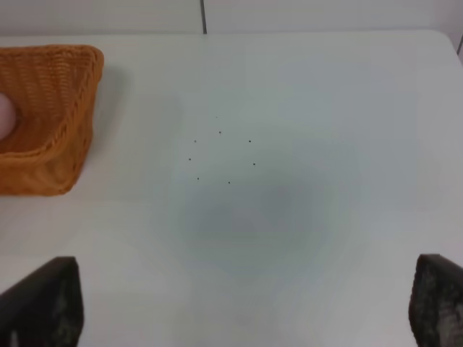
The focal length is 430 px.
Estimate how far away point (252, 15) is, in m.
0.684
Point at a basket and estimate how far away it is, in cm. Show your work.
Pixel: (51, 81)
Endpoints: (51, 45), (51, 194)
Apparent size = 194 - 45 = 149 px
True size: about 17.6 cm
Depth = focal length * true size / apparent size = 430 * 17.6 / 149 = 50.8 cm
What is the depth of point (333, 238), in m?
0.430
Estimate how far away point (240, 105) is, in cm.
57.5
